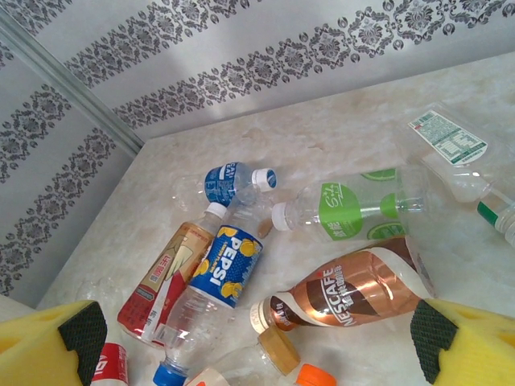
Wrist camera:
(1) Tell me: which way should the gripper move sideways to avoid the Pepsi bottle near (225, 269), left or right?
Solution: Right
(2) Which way in the image, up or down, should the robot move the Pepsi bottle near (225, 269) to put it at the green-labelled bottle near (354, 211)?
Solution: Up
(3) What lateral direction in this image must the green-labelled bottle near (354, 211) travel to become aligned with the gripper?
Solution: Left
